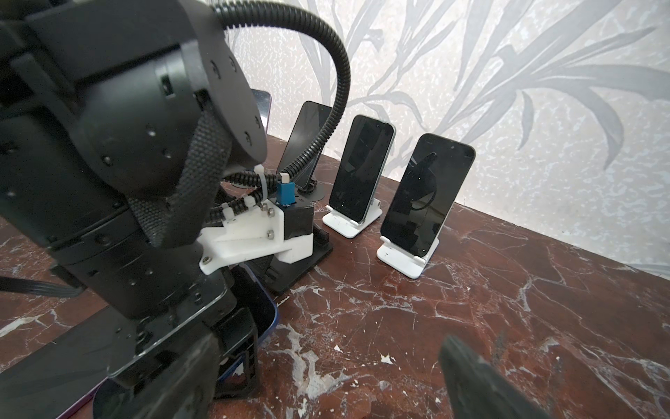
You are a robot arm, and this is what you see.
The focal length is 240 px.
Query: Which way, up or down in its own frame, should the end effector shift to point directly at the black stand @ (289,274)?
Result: Down
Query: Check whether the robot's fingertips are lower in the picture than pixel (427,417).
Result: No
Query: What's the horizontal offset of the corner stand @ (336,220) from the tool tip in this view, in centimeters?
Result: Right 1.2 centimeters
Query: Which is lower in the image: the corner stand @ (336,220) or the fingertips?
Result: The fingertips
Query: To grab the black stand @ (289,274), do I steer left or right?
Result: Left
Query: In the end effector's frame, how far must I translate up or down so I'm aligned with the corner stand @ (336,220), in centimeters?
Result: Down 10.6 centimeters
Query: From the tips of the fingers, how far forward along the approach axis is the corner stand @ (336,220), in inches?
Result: 11.6 inches
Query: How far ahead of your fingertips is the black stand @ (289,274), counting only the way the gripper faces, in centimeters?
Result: 17.7 centimeters
